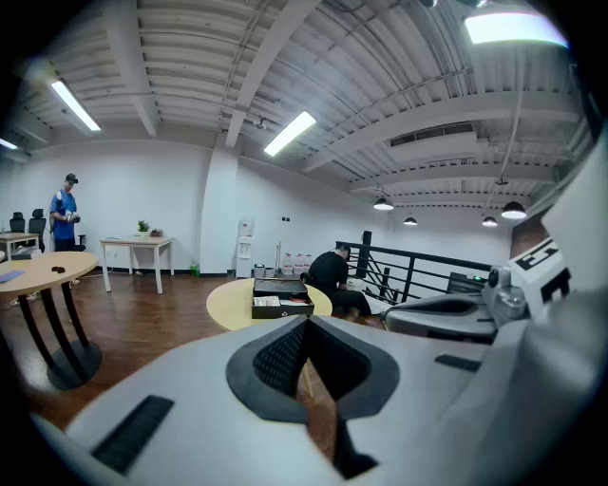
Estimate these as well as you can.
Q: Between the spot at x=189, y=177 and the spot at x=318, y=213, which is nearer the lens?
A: the spot at x=189, y=177
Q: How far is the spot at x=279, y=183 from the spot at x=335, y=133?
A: 1.65 m
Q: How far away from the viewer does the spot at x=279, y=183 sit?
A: 3.22 m
